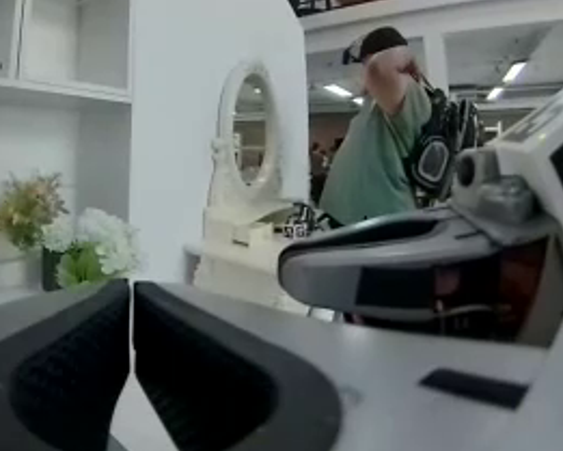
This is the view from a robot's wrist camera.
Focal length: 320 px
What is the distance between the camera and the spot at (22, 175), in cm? roughly 64.4 cm
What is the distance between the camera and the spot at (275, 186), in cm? roughly 196.6 cm
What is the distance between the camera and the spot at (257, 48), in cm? roughly 168.3 cm
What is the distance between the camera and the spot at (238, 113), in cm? roughly 161.9 cm
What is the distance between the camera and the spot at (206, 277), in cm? roughly 134.8 cm
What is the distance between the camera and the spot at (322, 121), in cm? roughly 580.2 cm
